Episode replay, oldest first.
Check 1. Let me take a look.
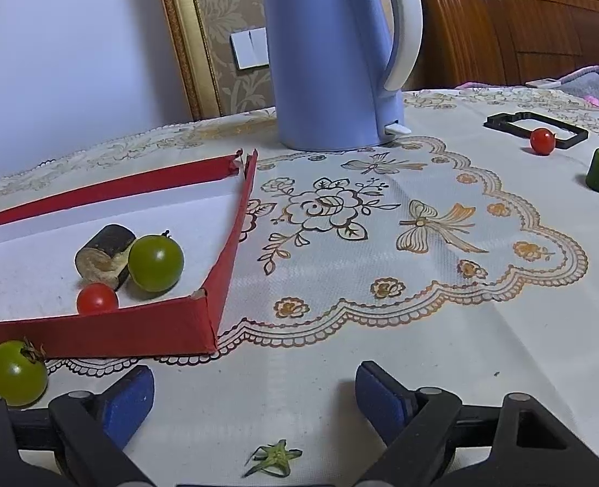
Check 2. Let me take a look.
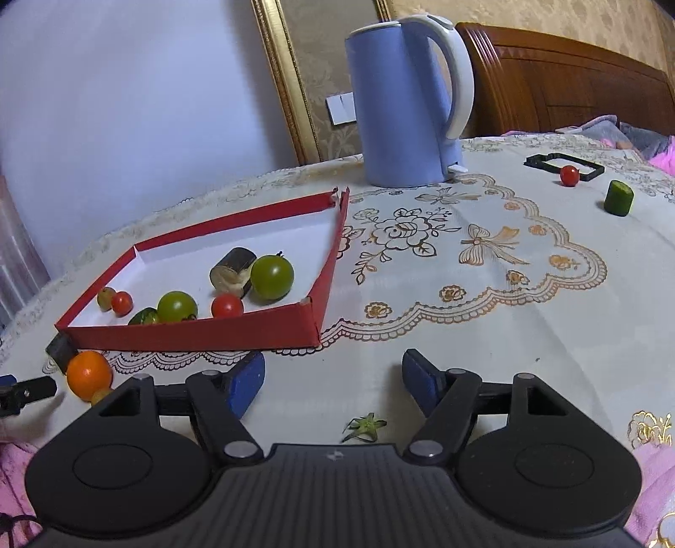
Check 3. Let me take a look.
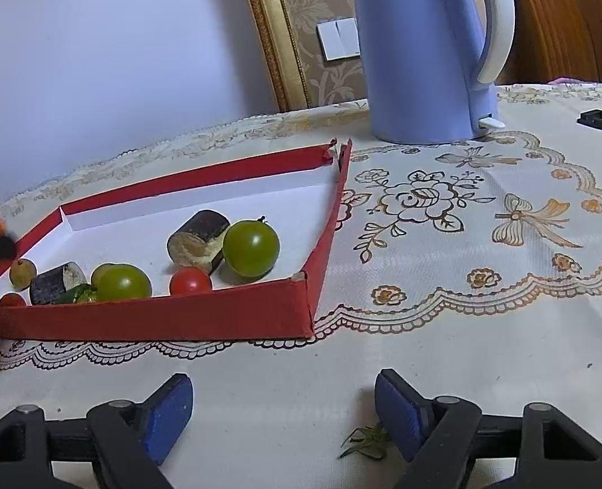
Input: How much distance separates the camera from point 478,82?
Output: Relative to the camera, point 478,82 sits at a depth of 35.9 centimetres.
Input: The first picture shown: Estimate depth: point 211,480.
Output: The distance from the camera to point 211,480 comes out to 12.6 centimetres.
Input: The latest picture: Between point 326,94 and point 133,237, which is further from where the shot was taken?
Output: Of point 133,237 and point 326,94, the one with the larger depth is point 326,94.
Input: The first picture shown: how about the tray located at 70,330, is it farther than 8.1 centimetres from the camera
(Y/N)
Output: Y
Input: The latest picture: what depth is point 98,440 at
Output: Seen from the camera, point 98,440 lies at a depth of 7.1 centimetres.
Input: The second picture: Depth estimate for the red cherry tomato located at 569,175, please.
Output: The picture puts the red cherry tomato located at 569,175 at a depth of 29.0 centimetres.
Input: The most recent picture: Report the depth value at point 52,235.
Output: From where the picture was taken, point 52,235 is about 39.3 centimetres away.
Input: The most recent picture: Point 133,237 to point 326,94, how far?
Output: The estimated distance from point 326,94 to point 133,237 is 67.7 centimetres.
